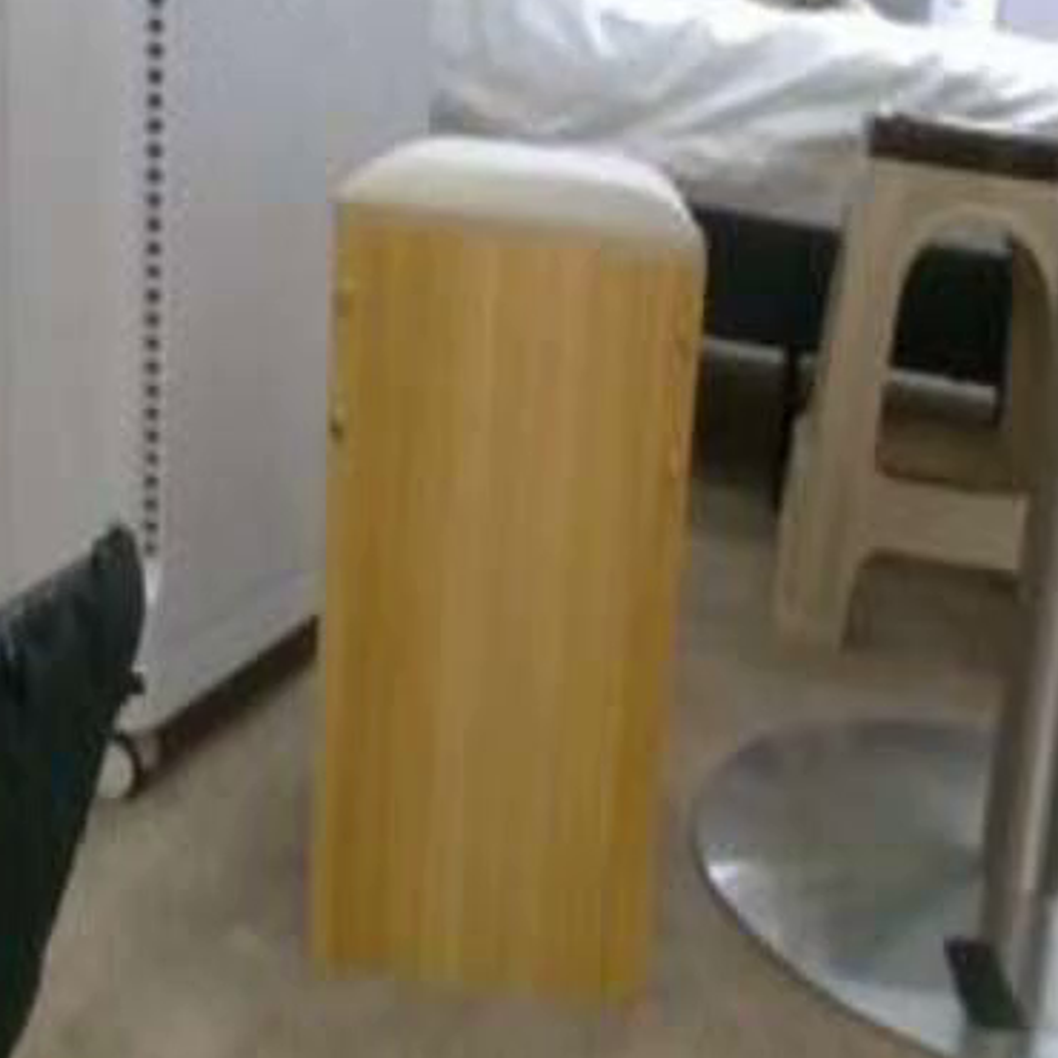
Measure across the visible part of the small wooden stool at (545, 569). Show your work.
Actual span ≈ 22.8 cm
Opposite edges: (330, 553), (675, 580)
Span in pixels = √((675 - 330)² + (580 - 553)²) = 346 px
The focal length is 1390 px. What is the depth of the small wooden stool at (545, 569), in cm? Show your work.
Depth = focal length · actual span / span in pixels = 1390 · 22.8 / 346 = 91.6 cm
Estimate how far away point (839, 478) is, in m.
1.62
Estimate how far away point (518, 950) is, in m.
0.96
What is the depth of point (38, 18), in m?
1.01
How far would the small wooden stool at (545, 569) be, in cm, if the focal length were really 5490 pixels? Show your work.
Depth = focal length · actual span / span in pixels = 5490 · 22.8 / 346 = 361.8 cm
